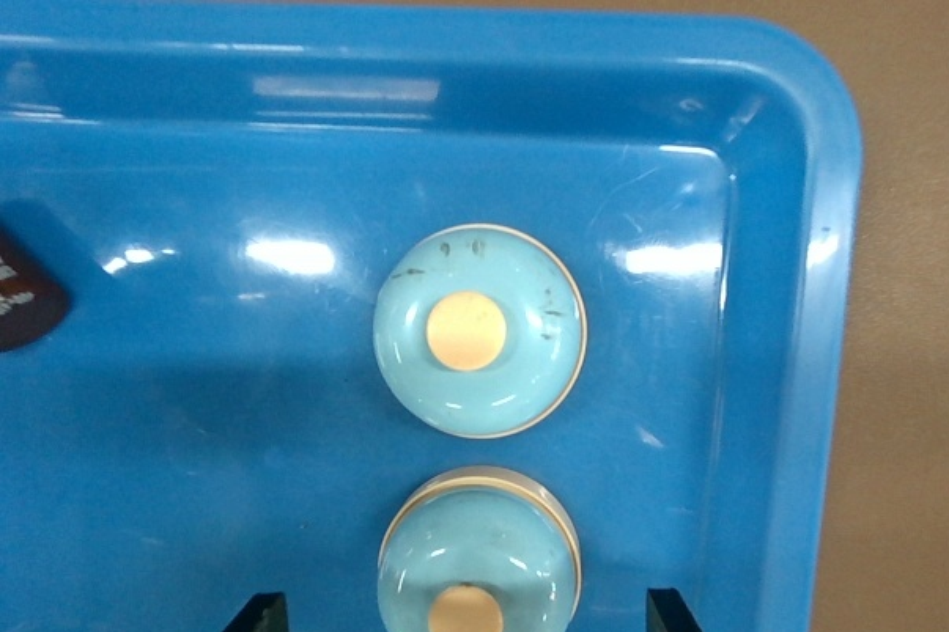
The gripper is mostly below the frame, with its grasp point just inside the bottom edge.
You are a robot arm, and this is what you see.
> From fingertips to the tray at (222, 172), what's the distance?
About 15.4 centimeters.
